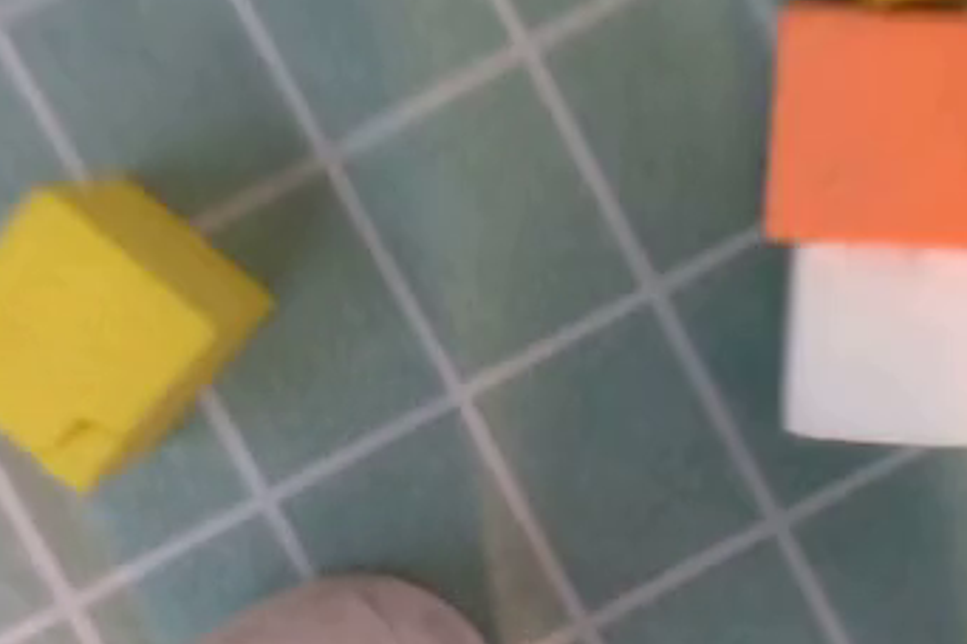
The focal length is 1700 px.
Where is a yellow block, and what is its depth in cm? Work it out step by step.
Position in the image: (91, 320)
Edge pixels: (0, 427), (178, 218)
Size in the image = √((178 − 0)² + (427 − 218)²) = 275 px
True size ≈ 4.3 cm
Depth = focal length × true size / size in the image = 1700 × 4.3 / 275 = 26.6 cm
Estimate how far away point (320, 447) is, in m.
0.302
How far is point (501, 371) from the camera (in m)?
0.301
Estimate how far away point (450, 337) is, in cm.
30.0
